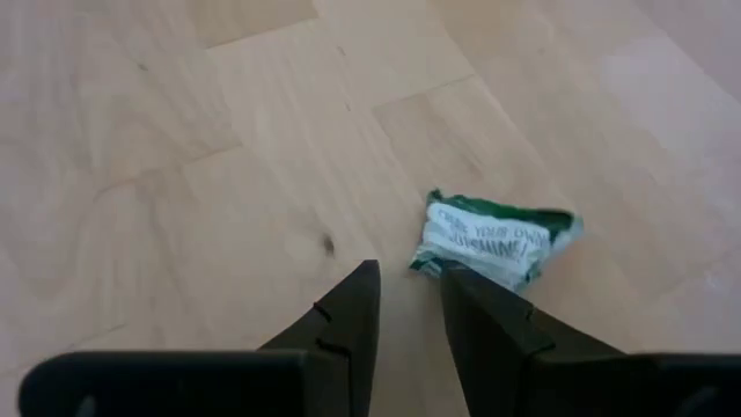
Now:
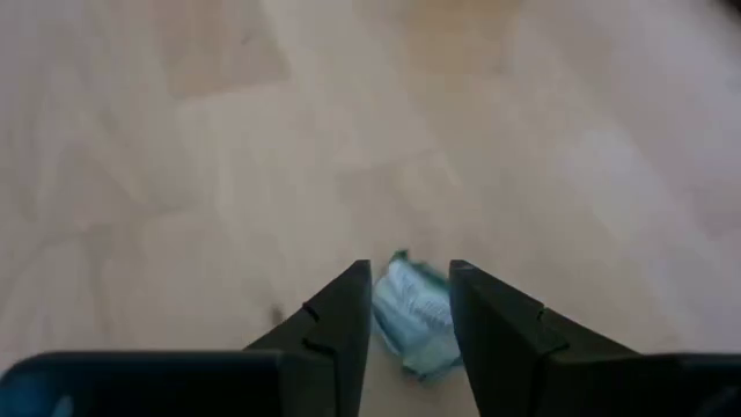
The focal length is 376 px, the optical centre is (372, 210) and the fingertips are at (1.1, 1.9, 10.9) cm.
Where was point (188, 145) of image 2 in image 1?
[223, 89]
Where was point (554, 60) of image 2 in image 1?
out of view
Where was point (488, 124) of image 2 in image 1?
[524, 46]
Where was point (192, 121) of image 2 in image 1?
[226, 65]
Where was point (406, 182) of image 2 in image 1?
[443, 111]
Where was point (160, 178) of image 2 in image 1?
[200, 123]
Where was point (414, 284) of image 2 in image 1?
[460, 219]
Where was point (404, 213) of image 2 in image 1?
[443, 142]
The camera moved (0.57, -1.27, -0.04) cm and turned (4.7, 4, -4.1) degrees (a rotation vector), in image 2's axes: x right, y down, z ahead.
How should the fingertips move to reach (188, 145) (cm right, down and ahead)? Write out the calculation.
Match in image 1: (223, 89)
Lens distortion: small
With the camera's turn undone = (223, 89) rotated by (-4.7, -4, 4.1) degrees = (204, 108)
Parallax in y = 108 − 145 = -37 px
Pixels from centre = 108 − 210 = -102 px
Depth = (focal length × move down − pixels from centre × move ahead) ÷ parallax = (376 × (-1.27) − (-102) × (-0.04)) ÷ (-37) = (-477.52 − 4.08) ÷ (-37) = -481.6 ÷ (-37) = 13.0 cm
Right of the camera = (x − centre x) × depth ÷ focal length = (188 − 372) × 13.0 ÷ 376 = -6.4 cm
Down from the camera = (y − centre y) × depth ÷ focal length = (145 − 210) × 13.0 ÷ 376 = -2.2 cm
From the fingertips = (right, down, depth) − fingertips = (-6.4, -2.2, 13.0) − (1.1, 1.9, 10.9) = (-7.5, -4.1, 2.1) cm
Is that point where the fingertips would close? no
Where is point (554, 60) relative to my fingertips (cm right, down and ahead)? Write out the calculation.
Match in image 1: out of view, so can't triangulate
Depth by eye ≈ 18.7 cm
Right of the camera = (x − centre x) × depth ÷ focal length = (554 − 372) × 18.7 ÷ 376 = 9.1 cm
Down from the camera = (y − centre y) × depth ÷ focal length = (60 − 210) × 18.7 ÷ 376 = -7.5 cm
From the fingertips = (right, down, depth) − fingertips = (9.1, -7.5, 18.7) − (1.1, 1.9, 10.9) = (8.0, -9.4, 7.8) cm
Is that point where the fingertips would close? no
